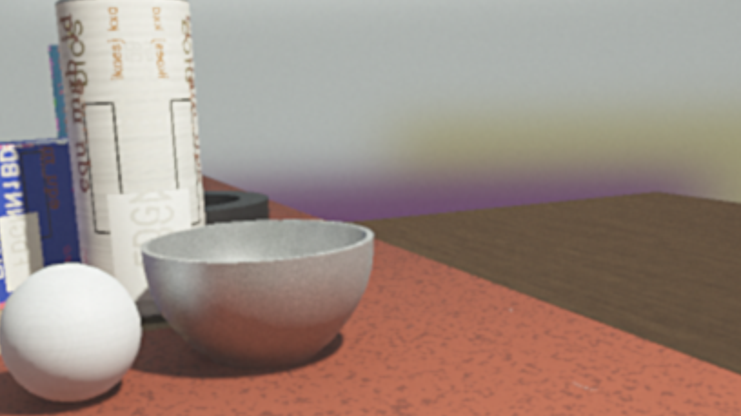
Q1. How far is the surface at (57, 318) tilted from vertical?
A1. 27°

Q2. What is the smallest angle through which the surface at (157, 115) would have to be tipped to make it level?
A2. 90°

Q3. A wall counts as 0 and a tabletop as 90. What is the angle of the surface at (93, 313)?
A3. 27°

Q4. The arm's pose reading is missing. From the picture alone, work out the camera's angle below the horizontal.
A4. 8°

